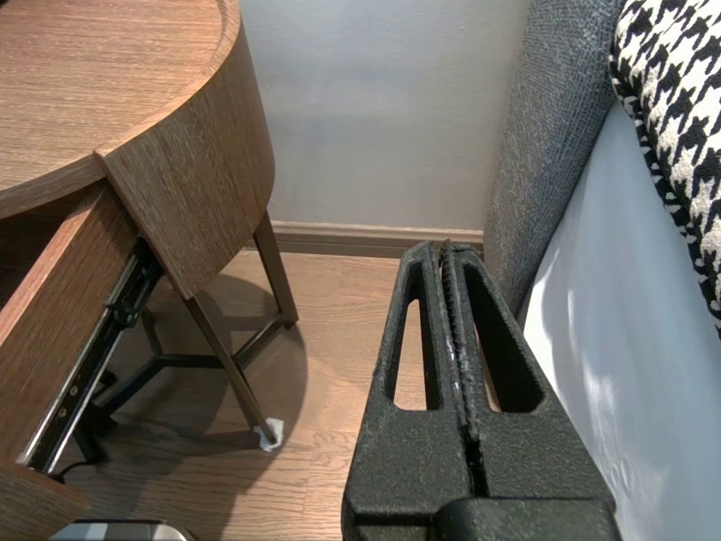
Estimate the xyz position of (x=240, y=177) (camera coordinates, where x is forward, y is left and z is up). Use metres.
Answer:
(0.394, 0.096, 0.074)

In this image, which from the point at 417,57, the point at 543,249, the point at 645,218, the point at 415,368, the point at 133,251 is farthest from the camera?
the point at 415,368

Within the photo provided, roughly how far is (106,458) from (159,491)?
0.351 feet

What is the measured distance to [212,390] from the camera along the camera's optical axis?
2.644 feet

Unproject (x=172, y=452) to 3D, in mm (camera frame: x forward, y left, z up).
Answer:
(746, 286, -277)

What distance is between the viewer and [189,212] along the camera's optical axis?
0.359 meters

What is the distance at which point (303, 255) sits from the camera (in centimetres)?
97.8

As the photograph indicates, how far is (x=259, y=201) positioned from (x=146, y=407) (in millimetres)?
525

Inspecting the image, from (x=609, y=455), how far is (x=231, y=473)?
576 mm

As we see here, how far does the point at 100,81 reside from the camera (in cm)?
34.7

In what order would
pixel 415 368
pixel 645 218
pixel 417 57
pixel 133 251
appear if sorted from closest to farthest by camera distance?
pixel 645 218 → pixel 133 251 → pixel 417 57 → pixel 415 368

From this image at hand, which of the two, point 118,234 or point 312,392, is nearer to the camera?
point 118,234

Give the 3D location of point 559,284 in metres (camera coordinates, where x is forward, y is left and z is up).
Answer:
(0.402, -0.168, -0.012)

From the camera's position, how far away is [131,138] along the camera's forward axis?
29.4cm

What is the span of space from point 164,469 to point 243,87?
23.50 inches

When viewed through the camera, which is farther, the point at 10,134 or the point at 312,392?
the point at 312,392

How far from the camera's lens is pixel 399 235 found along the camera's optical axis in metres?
0.898

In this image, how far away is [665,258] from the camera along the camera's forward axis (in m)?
0.237

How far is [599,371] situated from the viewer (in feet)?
1.023

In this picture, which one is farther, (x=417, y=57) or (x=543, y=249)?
(x=417, y=57)

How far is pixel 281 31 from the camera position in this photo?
0.625 meters

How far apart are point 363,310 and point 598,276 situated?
593mm
